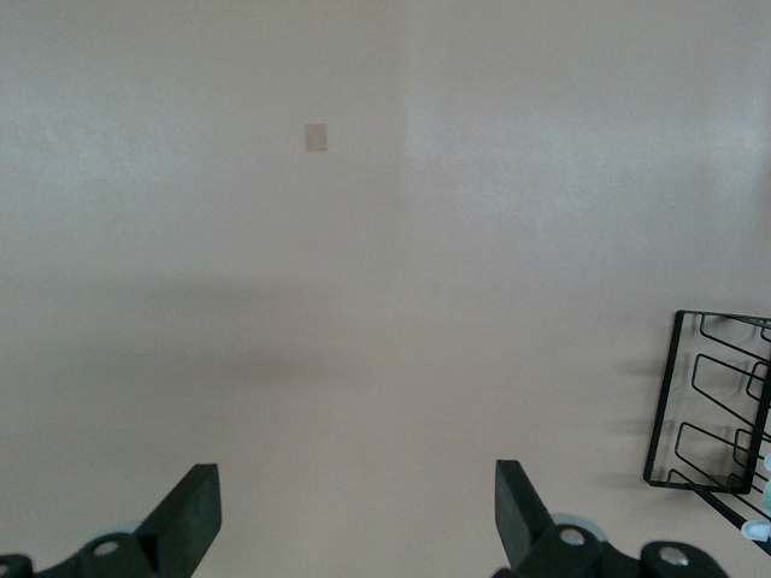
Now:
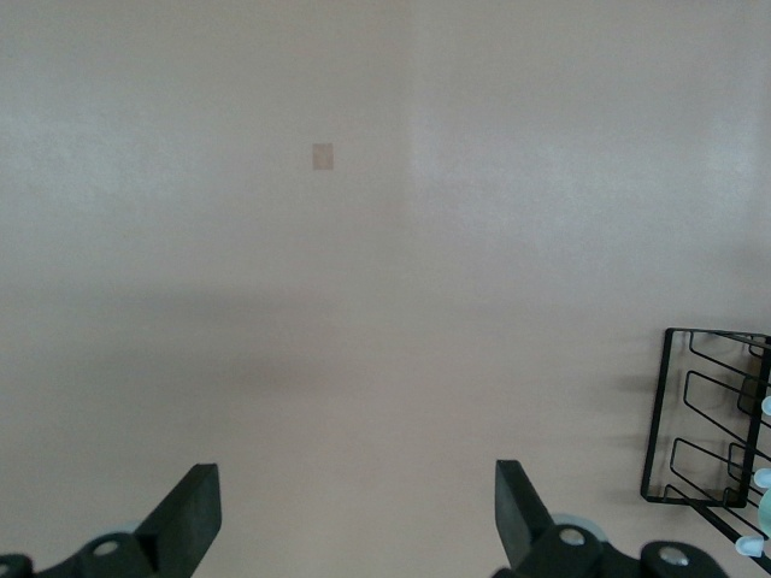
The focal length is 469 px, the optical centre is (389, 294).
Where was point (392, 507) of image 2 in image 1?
[391, 495]
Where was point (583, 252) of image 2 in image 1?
[585, 233]
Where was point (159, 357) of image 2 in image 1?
[153, 345]
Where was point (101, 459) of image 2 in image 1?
[98, 448]
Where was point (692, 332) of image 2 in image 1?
[702, 315]
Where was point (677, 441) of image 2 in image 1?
[683, 425]
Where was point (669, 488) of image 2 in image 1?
[672, 472]
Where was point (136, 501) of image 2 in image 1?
[134, 490]
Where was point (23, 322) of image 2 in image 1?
[14, 310]
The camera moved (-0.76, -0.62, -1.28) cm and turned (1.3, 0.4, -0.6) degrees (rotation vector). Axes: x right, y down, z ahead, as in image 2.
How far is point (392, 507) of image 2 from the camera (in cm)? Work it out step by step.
Same point in image 1: (391, 495)
Lens distortion: small
With the camera's turn undone = (391, 495) rotated by (-1.3, -0.4, 0.6) degrees = (386, 508)
Disparity in x = 386 - 392 = -6 px, too small to triangulate
Depth: about 60.3 cm
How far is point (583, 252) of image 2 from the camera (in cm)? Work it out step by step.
Same point in image 1: (585, 233)
Lens distortion: small
With the camera's turn undone = (585, 233) rotated by (-1.3, -0.4, 0.6) degrees = (581, 246)
Disparity in y = 246 - 252 = -6 px, too small to triangulate
Depth: about 56.3 cm
